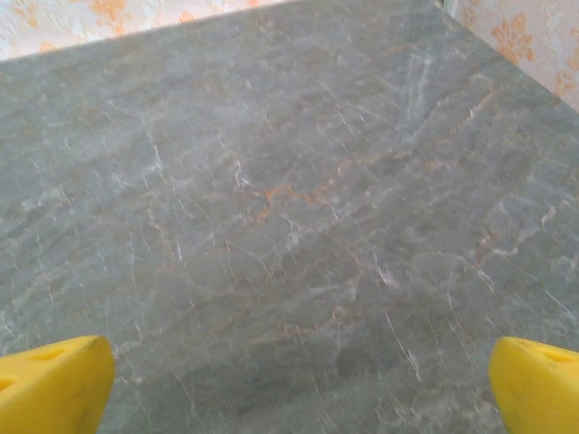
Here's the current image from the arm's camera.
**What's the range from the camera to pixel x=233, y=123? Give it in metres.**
0.267

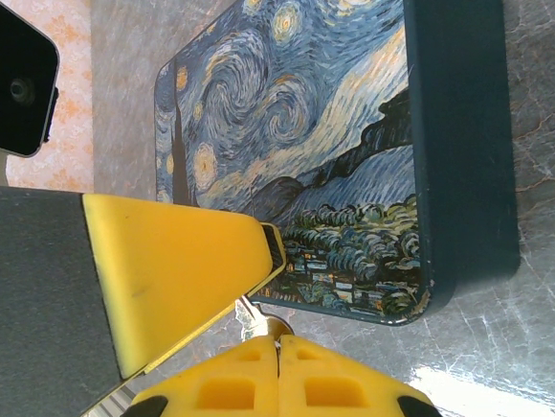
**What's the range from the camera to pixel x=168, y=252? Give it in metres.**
0.074

